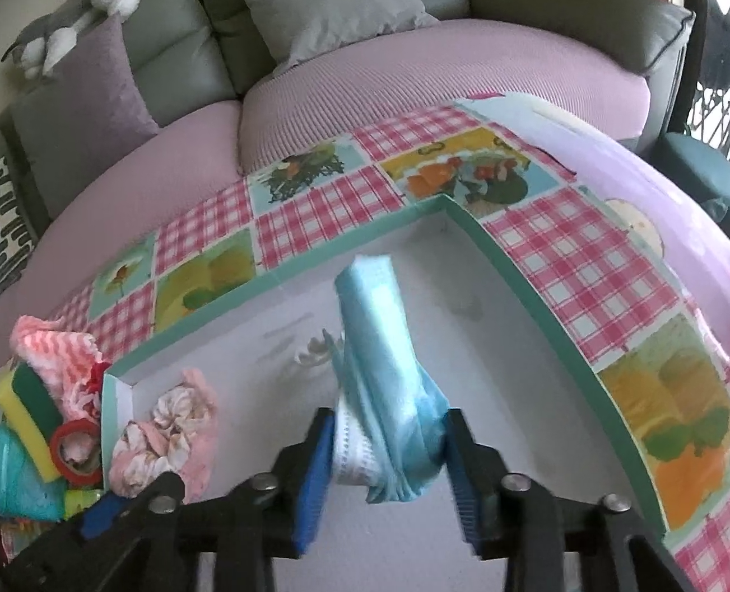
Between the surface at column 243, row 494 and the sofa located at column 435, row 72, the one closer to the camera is the surface at column 243, row 494.
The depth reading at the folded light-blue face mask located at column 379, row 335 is 11.6cm.
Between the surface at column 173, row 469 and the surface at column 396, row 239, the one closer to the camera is the surface at column 173, row 469.
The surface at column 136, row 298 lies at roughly 29.7cm from the camera.
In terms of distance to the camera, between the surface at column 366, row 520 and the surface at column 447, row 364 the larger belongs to the surface at column 447, row 364.
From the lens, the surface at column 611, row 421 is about 11.6cm away.
